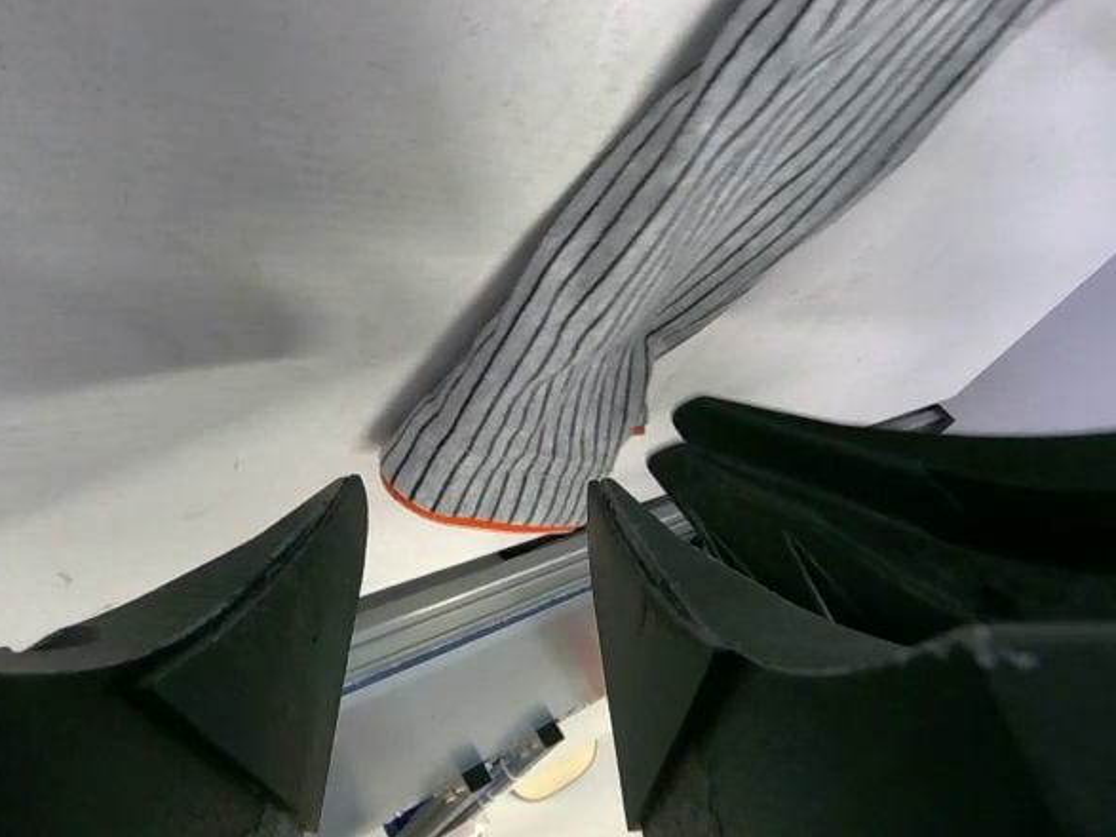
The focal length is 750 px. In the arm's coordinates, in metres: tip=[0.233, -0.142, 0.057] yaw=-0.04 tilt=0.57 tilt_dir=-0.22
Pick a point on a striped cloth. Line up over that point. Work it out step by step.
Striped cloth: at (839, 61)
Spot straight below the gripper: (376, 334)
Gap right in the picture ≈ 0.112 m
Gap up in the picture ≈ 0.039 m
Picture right, in the arm's axes = (cos(yaw), sin(yaw)) = (cos(-0.04), sin(-0.04)) = (0.999, -0.040)
Picture up, in the arm's axes = (-sin(yaw), cos(yaw)) = (0.040, 0.999)
Move = gap right × picture right + gap up × picture up = 0.112 × (0.999, -0.040) + 0.039 × (0.040, 0.999) = (0.113, 0.034) m
Goal = tip + move = (0.233, -0.142) + (0.113, 0.034) = (0.346, -0.108) m
Distance to move = √(0.113² + 0.034²) = 0.118 m
Lined up already (within 0.02 m)? 0.118 ≥ 0.02, so no
